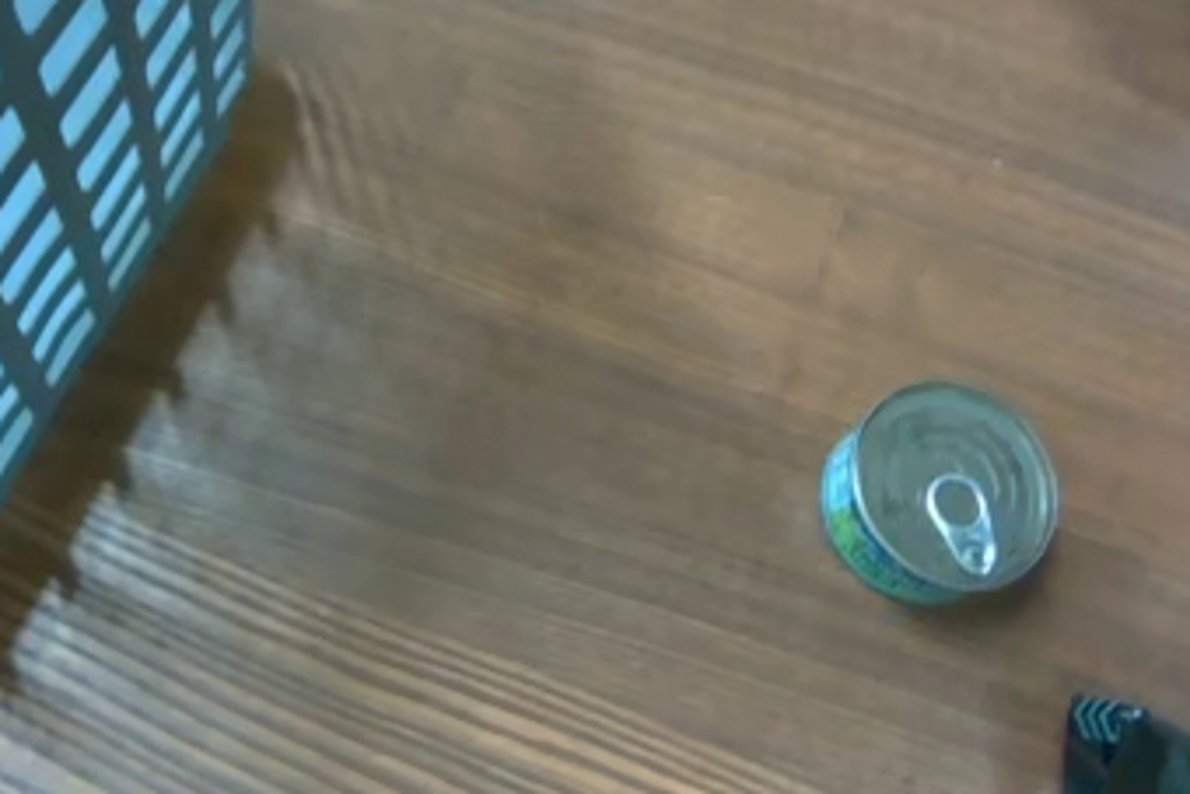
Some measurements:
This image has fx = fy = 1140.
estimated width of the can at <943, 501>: 8.1 centimeters
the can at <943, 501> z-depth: 39.0 centimeters
